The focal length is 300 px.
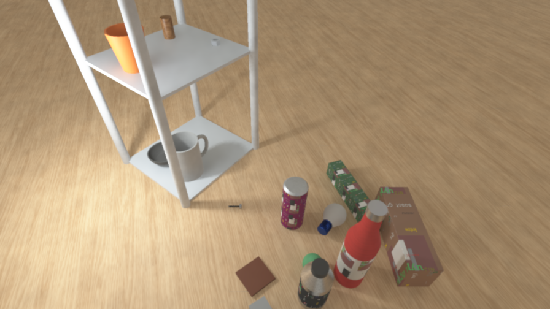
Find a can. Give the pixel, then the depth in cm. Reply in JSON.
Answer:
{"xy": [293, 202], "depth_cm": 61.7}

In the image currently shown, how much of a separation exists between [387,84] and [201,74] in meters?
0.84

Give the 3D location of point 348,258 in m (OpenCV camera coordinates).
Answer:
(0.132, 0.187, 0.537)

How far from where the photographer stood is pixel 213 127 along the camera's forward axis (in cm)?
94.3

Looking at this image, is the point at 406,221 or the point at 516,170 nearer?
the point at 406,221

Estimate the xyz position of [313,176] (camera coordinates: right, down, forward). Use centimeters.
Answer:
(10.6, 6.0, 81.6)

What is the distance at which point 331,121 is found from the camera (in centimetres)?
99.8

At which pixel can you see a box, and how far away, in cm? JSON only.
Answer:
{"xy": [407, 240], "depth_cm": 60.1}

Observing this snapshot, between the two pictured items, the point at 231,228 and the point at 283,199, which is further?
the point at 231,228

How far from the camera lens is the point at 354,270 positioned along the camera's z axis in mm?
547

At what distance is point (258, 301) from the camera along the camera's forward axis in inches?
21.33

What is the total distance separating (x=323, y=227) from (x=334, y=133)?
38.2 centimetres

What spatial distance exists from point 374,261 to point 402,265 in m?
0.07

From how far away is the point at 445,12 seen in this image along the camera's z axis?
1.81 metres

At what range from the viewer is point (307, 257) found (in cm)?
60.4

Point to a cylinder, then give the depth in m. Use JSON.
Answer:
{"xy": [167, 27], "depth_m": 0.686}

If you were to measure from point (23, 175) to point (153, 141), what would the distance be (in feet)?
1.08

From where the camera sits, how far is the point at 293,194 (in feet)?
1.97

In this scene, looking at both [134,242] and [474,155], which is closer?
[134,242]

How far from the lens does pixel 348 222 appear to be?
2.336 feet
